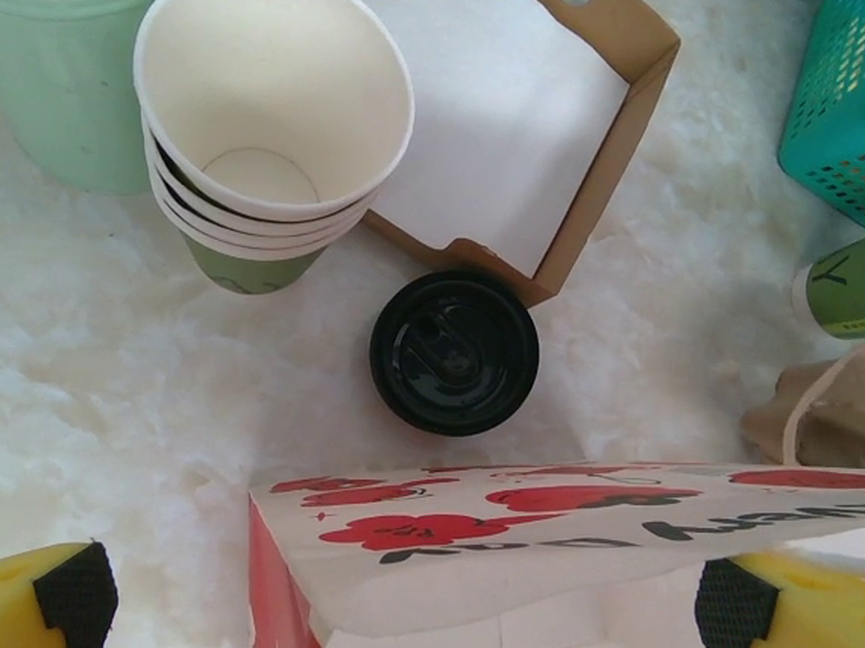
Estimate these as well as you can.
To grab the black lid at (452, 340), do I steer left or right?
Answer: Right
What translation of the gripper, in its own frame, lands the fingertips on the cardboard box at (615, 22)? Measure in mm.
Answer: Right by 139 mm; up by 101 mm; forward by 384 mm
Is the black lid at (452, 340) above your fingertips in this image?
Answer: Yes
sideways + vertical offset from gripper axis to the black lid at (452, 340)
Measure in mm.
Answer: Right by 26 mm; down by 66 mm
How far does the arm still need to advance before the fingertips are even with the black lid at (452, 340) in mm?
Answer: 239 mm
